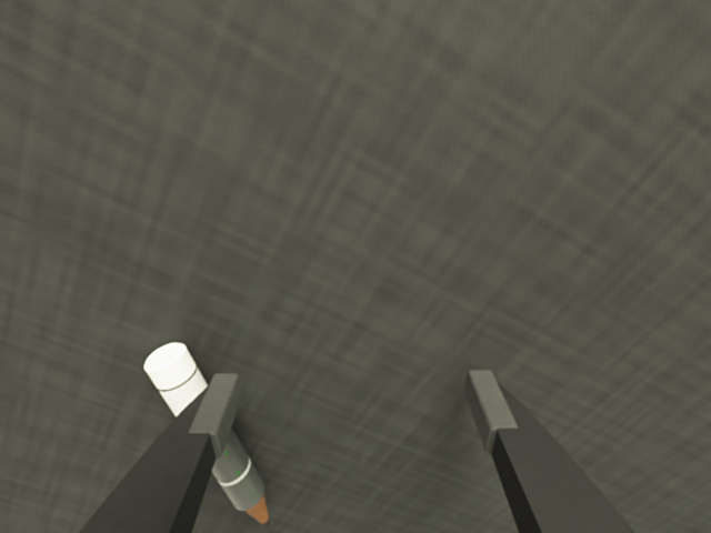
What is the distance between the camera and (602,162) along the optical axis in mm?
99

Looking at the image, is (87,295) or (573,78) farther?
(87,295)

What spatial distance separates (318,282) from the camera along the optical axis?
11.5 centimetres

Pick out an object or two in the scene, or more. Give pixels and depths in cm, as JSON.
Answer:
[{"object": "marker", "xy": [233, 462], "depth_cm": 13.6}]

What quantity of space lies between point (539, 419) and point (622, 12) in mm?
125

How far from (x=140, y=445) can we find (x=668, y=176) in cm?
19.5

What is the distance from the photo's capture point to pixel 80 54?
8.9cm

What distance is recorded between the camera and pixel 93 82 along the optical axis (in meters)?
0.091

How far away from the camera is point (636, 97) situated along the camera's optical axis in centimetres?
9.2

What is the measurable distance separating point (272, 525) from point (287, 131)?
16.9 centimetres

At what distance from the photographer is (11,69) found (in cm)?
9.0

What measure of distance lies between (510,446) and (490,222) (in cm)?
5.8

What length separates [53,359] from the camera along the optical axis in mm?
130

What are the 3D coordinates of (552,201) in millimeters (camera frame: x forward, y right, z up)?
(103, 53, 18)

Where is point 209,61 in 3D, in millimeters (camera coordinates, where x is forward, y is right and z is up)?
(89, -34, 48)

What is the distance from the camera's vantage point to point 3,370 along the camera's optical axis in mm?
132

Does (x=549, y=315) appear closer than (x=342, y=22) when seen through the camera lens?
No

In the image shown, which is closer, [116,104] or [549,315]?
[116,104]
